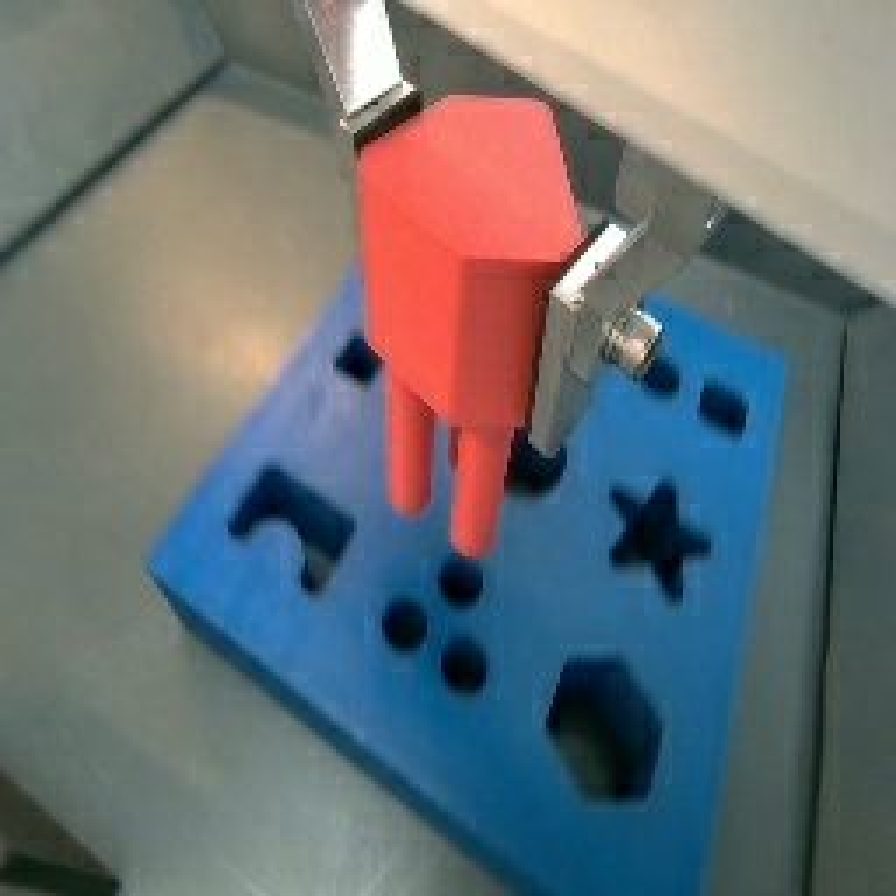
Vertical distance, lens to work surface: 25.4 centimetres
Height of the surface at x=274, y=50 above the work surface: 2.1 centimetres
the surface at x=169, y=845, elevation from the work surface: 0.0 centimetres
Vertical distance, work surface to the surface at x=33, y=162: 2.2 centimetres
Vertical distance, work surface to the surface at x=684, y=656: 4.8 centimetres
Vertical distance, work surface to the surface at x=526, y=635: 4.9 centimetres
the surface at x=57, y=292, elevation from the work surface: 0.0 centimetres
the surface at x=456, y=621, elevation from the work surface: 4.9 centimetres
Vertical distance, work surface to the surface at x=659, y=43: 22.1 centimetres
